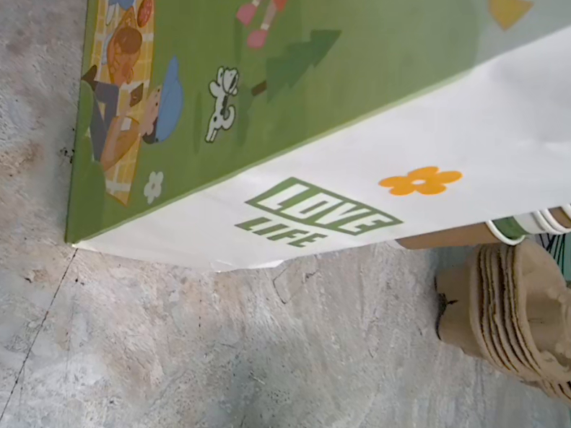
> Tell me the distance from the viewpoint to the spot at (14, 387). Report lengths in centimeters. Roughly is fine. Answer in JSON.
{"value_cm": 21}
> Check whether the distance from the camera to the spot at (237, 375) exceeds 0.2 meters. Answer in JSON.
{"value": true}
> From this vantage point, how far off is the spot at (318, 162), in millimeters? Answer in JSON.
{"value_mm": 162}
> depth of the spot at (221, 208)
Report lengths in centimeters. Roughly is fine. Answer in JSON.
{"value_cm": 19}
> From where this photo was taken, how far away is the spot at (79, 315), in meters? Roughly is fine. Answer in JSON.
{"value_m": 0.24}
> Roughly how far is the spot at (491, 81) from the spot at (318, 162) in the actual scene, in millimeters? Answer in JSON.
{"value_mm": 54}
